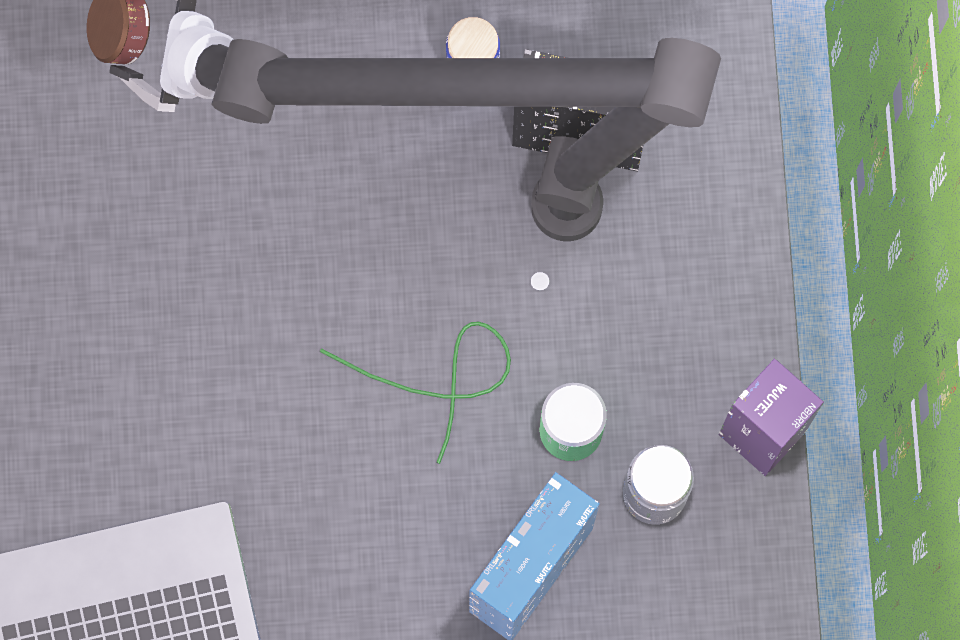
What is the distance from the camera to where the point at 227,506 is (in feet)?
12.098

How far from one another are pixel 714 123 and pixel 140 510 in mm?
821

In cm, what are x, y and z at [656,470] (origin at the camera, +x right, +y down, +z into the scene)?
(19.8, 16.9, 357.3)

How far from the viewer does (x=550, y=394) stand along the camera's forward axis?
3619mm

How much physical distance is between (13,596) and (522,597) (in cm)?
61.6

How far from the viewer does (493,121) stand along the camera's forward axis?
379.5 cm

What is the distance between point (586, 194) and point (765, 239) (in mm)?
280

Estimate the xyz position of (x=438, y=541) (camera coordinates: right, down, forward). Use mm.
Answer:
(-48, 257, 3692)

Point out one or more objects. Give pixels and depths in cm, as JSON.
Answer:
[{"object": "can", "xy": [572, 421], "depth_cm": 361.0}, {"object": "box", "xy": [533, 557], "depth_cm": 347.9}]

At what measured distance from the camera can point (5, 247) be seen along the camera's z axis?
3762 mm

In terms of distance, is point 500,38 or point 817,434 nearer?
point 500,38

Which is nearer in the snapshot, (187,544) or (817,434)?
(187,544)

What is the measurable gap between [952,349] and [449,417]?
592 mm

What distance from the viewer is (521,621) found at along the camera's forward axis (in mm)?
3589

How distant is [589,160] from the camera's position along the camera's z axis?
136.09 inches

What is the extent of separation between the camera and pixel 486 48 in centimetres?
366.8

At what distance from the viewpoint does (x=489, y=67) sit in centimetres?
321.3
